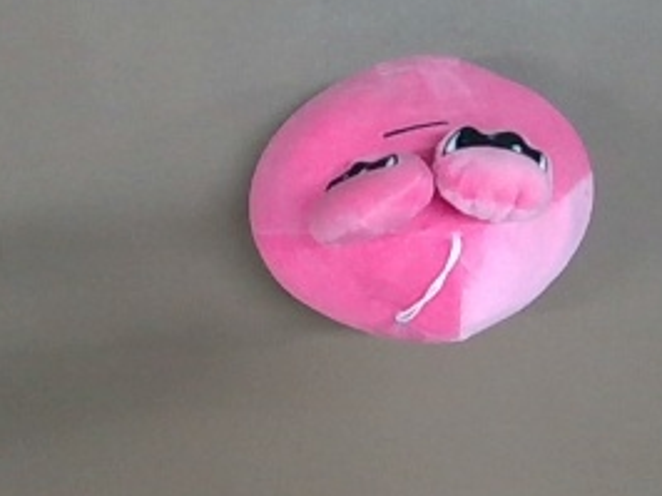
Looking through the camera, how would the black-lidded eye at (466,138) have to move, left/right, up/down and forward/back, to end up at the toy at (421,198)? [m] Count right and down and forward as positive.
-0.023, 0.028, -0.014

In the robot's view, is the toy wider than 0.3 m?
No.

